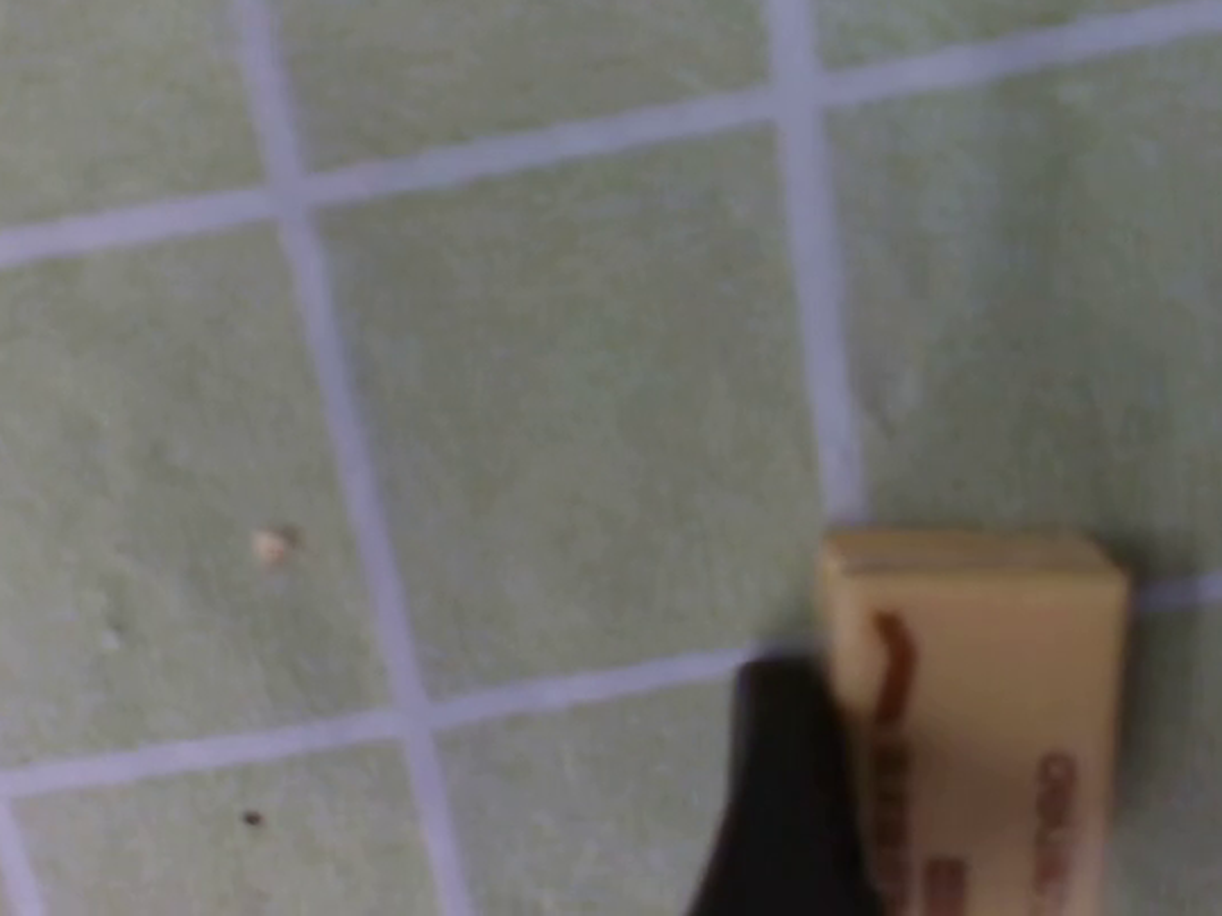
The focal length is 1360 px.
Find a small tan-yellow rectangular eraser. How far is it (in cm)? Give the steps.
Pixel: (976, 645)
Endpoints: (846, 723), (1116, 723)
Size in the image = 1116 − 846 = 270 px
Real size ≈ 2.0 cm
Depth = focal length × real size / size in the image = 1360 × 2.0 / 270 = 10.1 cm
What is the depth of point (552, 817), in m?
0.120
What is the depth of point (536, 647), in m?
0.115
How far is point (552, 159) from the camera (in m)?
0.102
